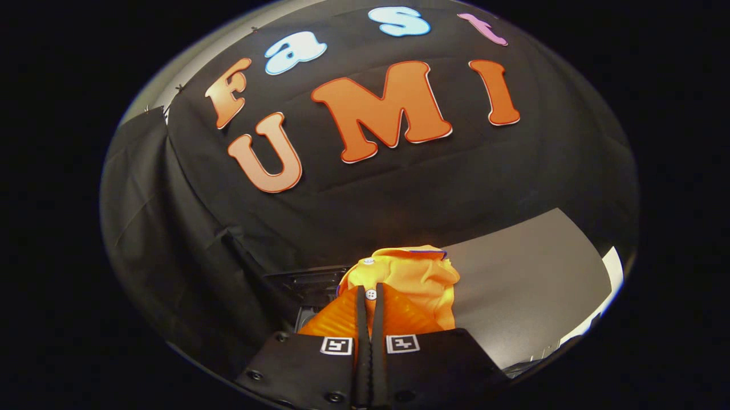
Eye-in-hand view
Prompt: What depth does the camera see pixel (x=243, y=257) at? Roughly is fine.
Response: 75 cm

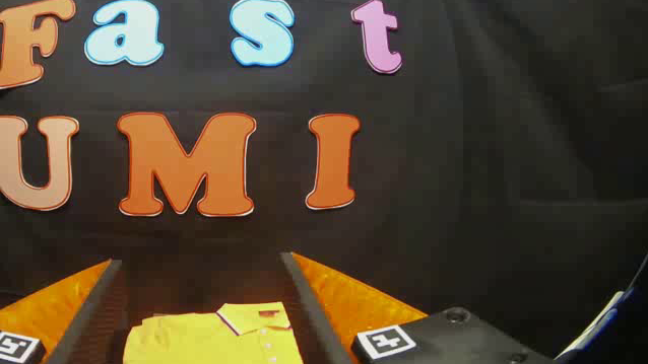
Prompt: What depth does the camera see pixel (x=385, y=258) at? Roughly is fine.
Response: 108 cm

